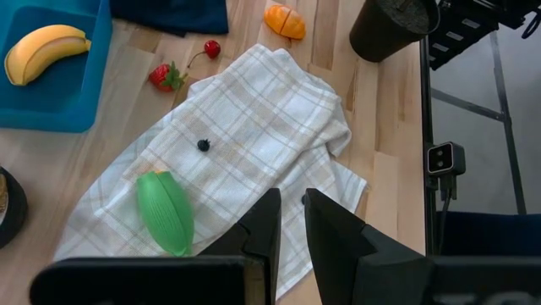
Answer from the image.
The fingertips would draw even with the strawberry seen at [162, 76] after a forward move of 260 mm.
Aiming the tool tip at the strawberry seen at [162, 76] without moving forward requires 149 mm to the left and 31 mm up.
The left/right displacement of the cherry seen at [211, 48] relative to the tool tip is 97 mm to the left.
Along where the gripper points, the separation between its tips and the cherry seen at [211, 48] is 319 mm.
